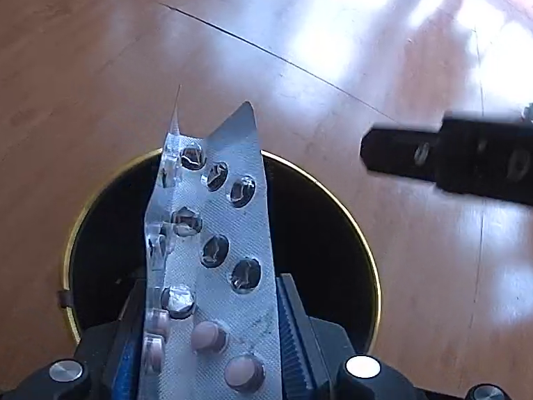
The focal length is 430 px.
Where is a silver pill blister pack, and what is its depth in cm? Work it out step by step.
Position in the image: (211, 282)
Edge pixels: (146, 276), (274, 268)
Size in the image = √((274 − 146)² + (276 − 268)²) = 128 px
Real size ≈ 3.1 cm
Depth = focal length × real size ÷ size in the image = 430 × 3.1 ÷ 128 = 10.4 cm
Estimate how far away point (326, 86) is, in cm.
85.8
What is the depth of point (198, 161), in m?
0.123
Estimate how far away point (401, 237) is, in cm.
67.6
